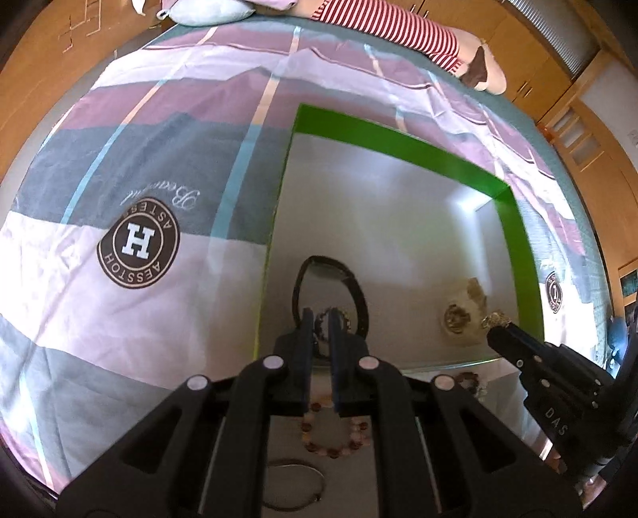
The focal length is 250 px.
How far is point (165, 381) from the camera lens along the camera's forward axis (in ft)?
0.47

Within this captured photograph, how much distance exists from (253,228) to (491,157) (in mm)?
419

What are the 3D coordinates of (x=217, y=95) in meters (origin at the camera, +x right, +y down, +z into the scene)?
(-0.134, -0.210, 0.255)

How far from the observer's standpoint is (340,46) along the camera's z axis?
0.43m

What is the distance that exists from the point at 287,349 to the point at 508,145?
2.462 feet

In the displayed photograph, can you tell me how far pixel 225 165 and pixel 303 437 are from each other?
0.26m

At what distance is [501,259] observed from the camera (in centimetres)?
24.6

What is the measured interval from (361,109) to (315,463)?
42.9 centimetres

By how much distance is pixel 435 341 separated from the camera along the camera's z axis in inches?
8.30

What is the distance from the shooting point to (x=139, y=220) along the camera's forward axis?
17.3cm

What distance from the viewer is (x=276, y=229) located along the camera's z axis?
21.3 centimetres

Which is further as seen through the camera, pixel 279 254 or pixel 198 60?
pixel 198 60

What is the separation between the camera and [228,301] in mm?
181

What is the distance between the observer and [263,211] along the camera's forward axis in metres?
0.22

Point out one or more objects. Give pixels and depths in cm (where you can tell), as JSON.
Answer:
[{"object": "patchwork bedsheet", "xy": [119, 339], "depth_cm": 14.1}, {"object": "thin metal bangle", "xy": [295, 488]}, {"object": "black watch", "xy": [330, 263], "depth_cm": 17.9}, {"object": "beaded bracelet", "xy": [322, 324]}, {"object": "green box", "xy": [398, 135], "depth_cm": 20.5}]

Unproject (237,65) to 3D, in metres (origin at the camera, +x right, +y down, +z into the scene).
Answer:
(-0.140, -0.323, 0.310)

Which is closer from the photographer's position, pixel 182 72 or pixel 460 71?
pixel 182 72

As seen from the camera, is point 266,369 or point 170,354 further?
point 170,354
